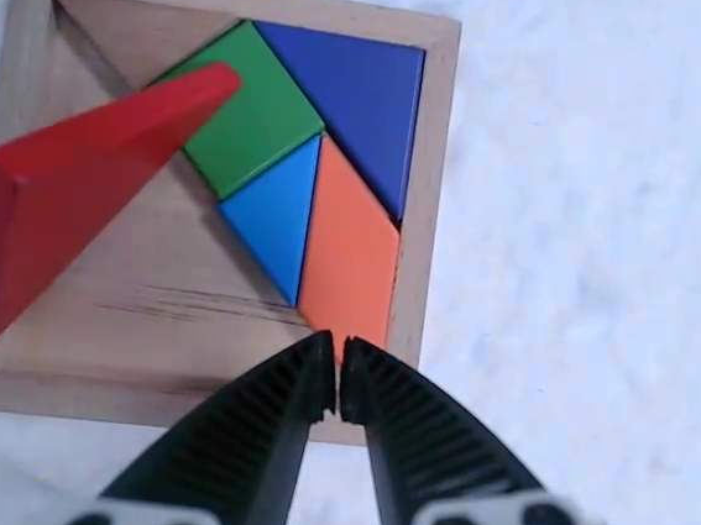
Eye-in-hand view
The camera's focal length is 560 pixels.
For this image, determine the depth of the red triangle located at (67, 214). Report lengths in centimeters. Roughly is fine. 12 centimeters
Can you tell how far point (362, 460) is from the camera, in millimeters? 157 millimeters
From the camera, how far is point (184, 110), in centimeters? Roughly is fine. 13 centimeters
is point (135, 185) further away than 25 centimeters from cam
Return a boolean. false
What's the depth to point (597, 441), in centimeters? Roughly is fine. 16 centimeters
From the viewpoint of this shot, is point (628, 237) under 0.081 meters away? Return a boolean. false
